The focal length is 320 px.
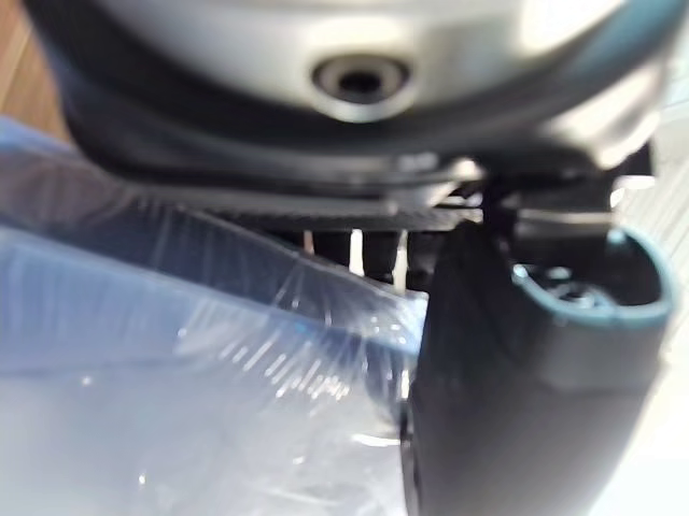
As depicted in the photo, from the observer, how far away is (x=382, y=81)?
42 mm

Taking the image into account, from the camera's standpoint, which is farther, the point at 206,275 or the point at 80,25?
the point at 206,275

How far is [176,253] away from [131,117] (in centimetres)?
3.8

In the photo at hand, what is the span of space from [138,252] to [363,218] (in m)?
0.05

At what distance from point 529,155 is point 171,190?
57mm

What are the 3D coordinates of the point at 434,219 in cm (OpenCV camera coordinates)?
(1.8, -1.4, 7.6)

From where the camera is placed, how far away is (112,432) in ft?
0.26

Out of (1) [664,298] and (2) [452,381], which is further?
(2) [452,381]

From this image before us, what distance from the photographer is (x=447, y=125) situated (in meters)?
0.04

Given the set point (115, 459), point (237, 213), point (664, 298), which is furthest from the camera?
point (115, 459)

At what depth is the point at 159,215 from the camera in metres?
0.08

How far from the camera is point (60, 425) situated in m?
0.07

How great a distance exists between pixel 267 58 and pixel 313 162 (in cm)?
1.4

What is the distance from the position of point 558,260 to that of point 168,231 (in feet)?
0.28

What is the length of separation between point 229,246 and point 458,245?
0.196ft

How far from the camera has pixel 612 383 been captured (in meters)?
0.04

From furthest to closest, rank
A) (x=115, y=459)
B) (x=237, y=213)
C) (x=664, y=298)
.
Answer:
(x=115, y=459), (x=237, y=213), (x=664, y=298)

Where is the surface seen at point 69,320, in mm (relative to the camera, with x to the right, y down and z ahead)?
(-64, 9, 71)

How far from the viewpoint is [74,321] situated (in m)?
0.07

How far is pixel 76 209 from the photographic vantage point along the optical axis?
74 millimetres

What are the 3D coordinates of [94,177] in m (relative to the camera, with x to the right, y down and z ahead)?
(-0.068, -0.026, 0.082)

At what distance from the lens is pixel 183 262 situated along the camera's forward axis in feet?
0.26

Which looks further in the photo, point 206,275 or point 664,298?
point 206,275
